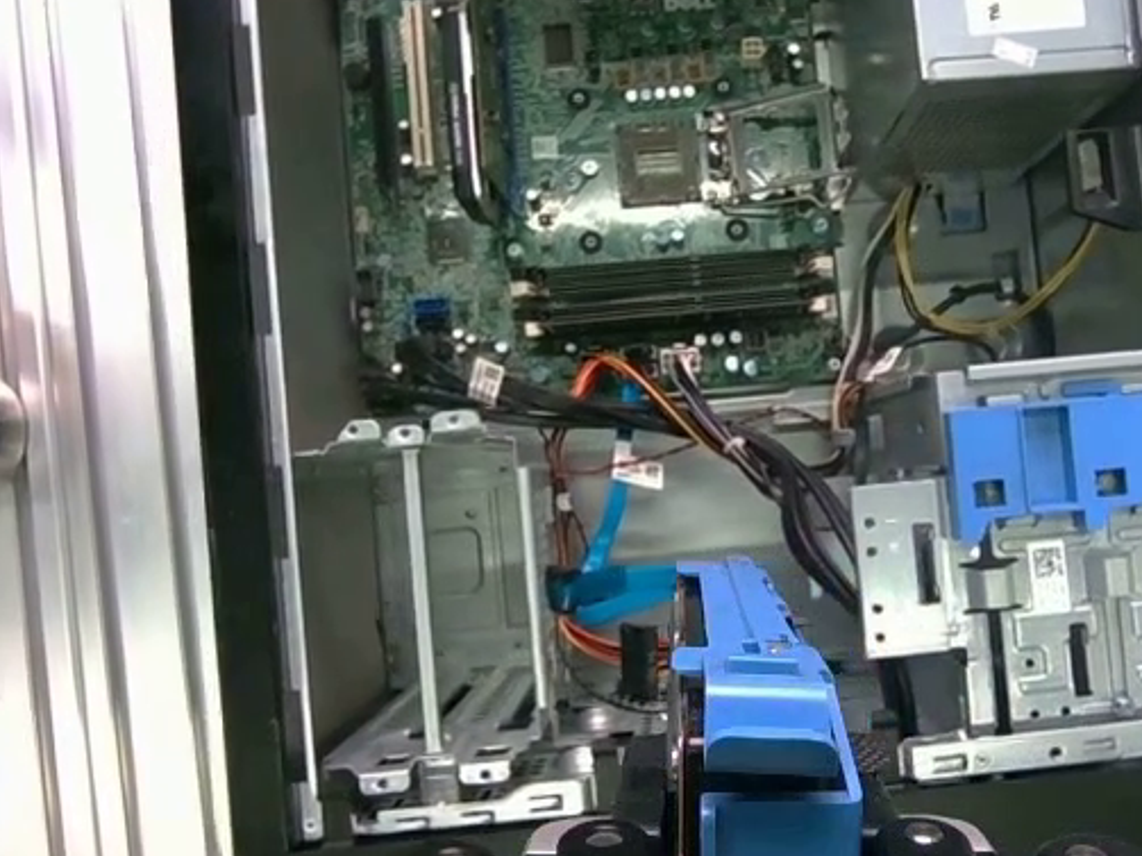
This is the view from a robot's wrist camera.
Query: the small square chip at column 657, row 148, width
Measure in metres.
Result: 0.040
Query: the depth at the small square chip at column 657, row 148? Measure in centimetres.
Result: 45.9
